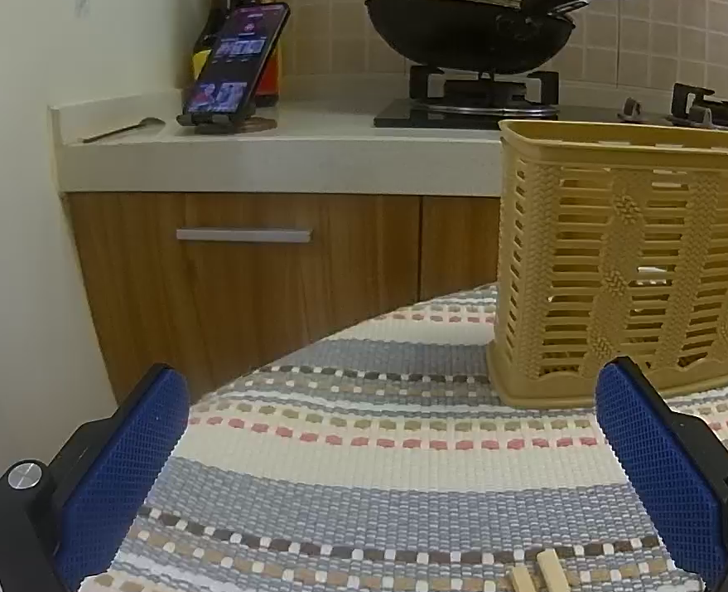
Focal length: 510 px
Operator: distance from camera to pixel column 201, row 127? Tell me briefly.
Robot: I'd say 526 mm.
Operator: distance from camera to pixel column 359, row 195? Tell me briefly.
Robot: I'd say 463 mm.
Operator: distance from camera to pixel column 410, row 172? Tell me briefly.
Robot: I'd say 442 mm.
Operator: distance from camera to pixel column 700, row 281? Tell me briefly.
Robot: I'd say 226 mm.
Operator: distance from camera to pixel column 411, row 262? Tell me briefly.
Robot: I'd say 492 mm.
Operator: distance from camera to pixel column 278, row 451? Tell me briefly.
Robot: I'd say 247 mm.
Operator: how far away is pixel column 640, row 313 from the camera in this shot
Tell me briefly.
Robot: 237 mm or so.
